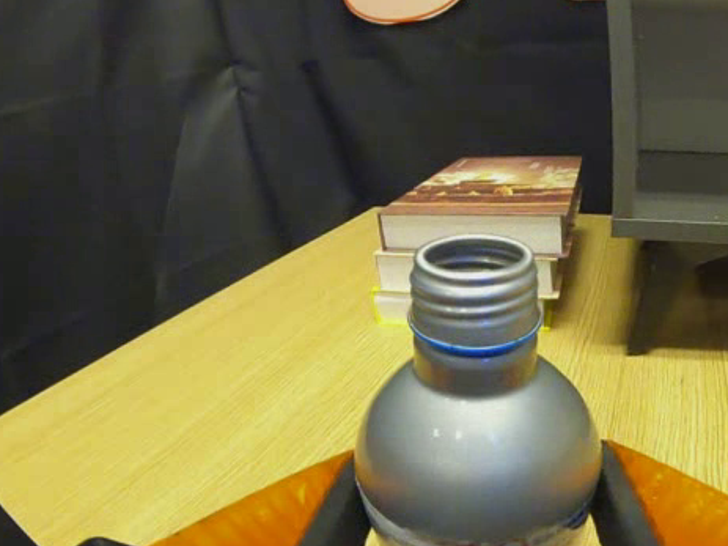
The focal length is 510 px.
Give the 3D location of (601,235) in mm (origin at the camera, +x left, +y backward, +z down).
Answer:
(-296, -578, -51)

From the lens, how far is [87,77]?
0.699m

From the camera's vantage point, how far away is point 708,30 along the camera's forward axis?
0.371 metres

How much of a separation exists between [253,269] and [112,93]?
1.557 ft

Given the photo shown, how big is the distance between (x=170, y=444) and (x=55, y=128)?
0.638 m

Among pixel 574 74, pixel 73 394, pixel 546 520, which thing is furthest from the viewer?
pixel 574 74

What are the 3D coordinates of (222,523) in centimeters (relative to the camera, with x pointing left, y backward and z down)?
(3.9, -10.9, 7.1)

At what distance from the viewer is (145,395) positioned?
0.395m

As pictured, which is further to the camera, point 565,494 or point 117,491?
point 117,491

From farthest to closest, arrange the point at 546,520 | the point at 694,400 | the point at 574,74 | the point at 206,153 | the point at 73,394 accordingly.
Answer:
the point at 206,153 > the point at 574,74 > the point at 73,394 > the point at 694,400 > the point at 546,520

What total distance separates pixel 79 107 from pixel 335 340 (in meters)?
0.637

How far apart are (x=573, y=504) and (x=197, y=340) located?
0.444 meters

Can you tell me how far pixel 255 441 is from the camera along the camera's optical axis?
0.331 m

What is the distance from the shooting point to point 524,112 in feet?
2.286

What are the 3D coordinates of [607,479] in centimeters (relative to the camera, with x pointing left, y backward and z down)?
(-6.2, -11.5, 6.6)

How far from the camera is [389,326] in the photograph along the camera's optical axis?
0.472 meters

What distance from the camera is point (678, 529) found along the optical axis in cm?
8.4

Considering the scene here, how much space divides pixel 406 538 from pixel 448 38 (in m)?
0.785

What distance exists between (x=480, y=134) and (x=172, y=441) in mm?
661

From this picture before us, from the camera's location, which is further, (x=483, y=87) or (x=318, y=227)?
(x=318, y=227)

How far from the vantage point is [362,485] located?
120 mm

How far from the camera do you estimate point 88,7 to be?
2.170 feet

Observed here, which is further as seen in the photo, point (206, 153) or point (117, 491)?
point (206, 153)
